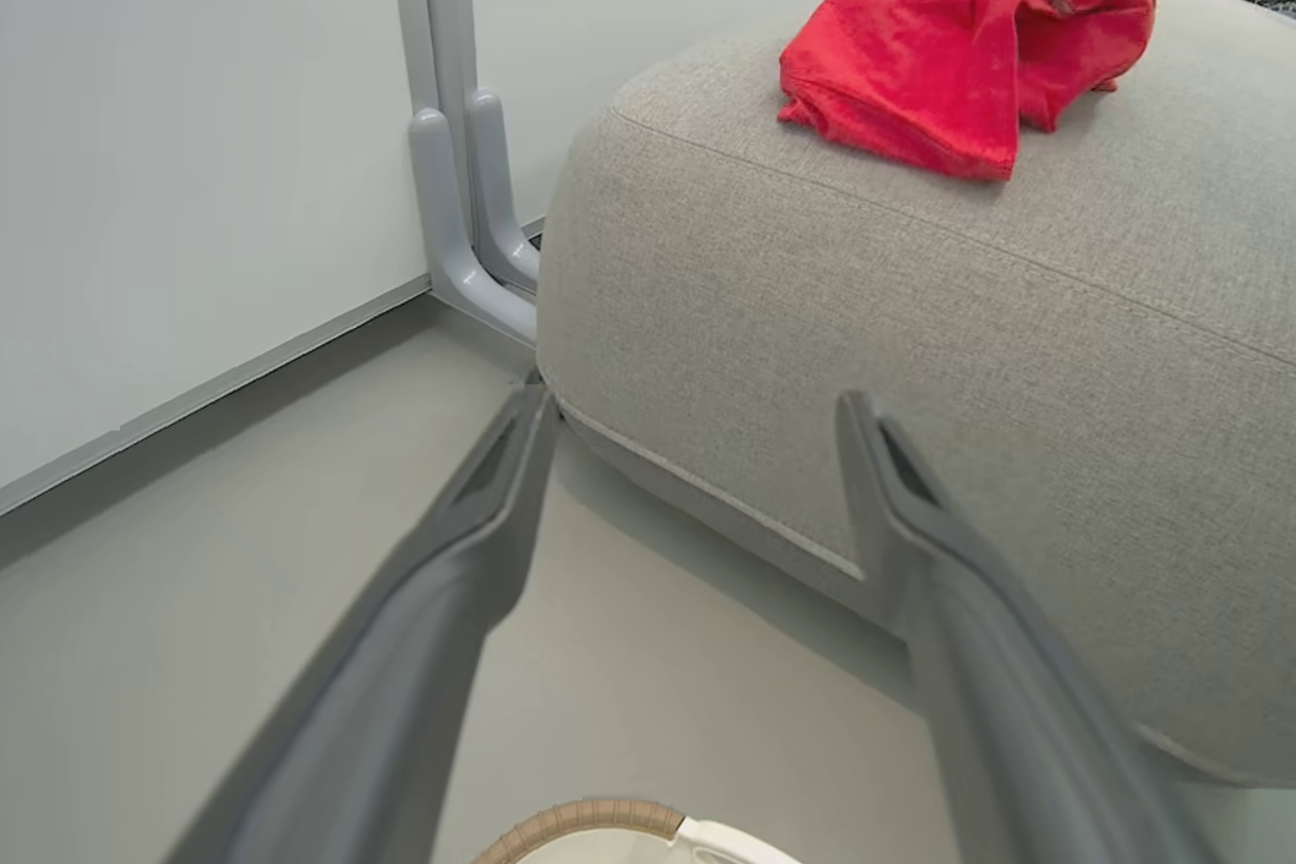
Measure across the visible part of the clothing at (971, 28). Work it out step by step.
Real size ≈ 18.1 cm
Endpoints: (801, 28), (1152, 28)
Size in the image = 1152 − 801 = 351 px
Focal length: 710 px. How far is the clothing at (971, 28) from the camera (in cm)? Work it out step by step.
Depth = focal length × real size / size in the image = 710 × 18.1 / 351 = 36.6 cm
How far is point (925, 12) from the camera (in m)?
0.365
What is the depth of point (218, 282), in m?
0.523
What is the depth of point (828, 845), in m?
0.416
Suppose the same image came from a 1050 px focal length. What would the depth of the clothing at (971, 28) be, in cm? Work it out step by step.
Depth = focal length × real size / size in the image = 1050 × 18.1 / 351 = 54.1 cm
